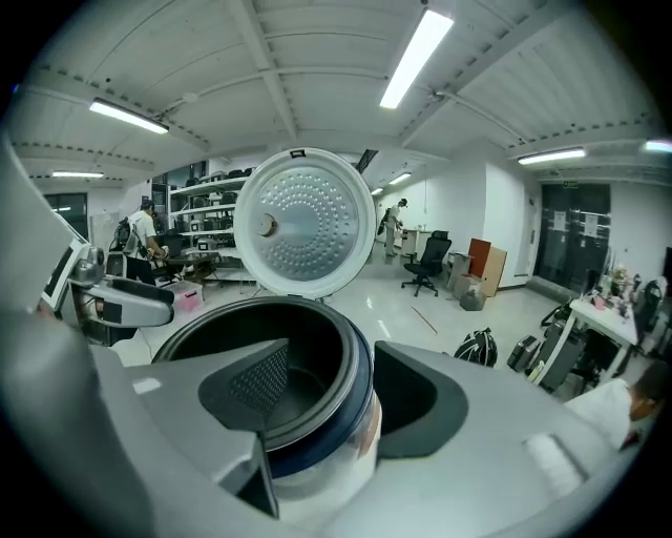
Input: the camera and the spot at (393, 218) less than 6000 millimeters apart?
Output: Yes
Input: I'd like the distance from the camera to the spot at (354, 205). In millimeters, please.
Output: I'd say 251 millimeters.
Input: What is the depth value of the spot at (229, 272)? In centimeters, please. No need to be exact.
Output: I'd say 268 centimeters.
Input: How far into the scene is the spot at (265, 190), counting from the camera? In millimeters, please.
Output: The spot at (265, 190) sits about 273 millimeters away.
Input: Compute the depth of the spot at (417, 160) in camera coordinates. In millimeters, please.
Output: 3319 millimeters or so.
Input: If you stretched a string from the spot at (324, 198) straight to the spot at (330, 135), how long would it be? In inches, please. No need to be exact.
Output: Just about 125 inches.
